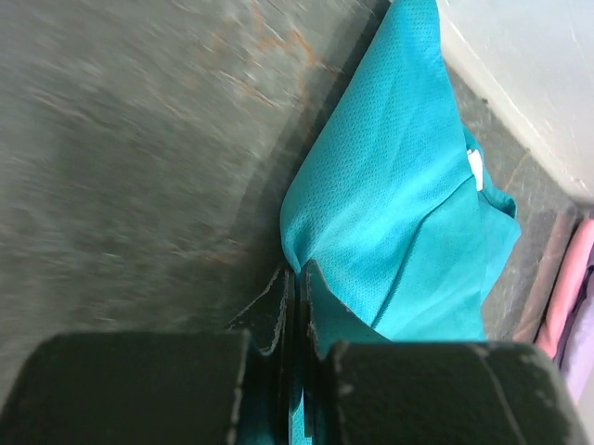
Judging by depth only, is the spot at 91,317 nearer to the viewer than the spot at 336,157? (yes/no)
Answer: yes
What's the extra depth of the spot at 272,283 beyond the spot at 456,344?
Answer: 8.0 centimeters
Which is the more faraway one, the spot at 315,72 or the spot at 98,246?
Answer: the spot at 315,72
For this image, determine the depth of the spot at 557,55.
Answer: 17.8 centimeters
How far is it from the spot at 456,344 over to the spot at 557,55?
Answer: 20.7 centimeters
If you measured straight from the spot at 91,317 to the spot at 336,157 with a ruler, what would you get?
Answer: 9.8 centimeters
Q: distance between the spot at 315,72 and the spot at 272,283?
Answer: 8.0 centimeters
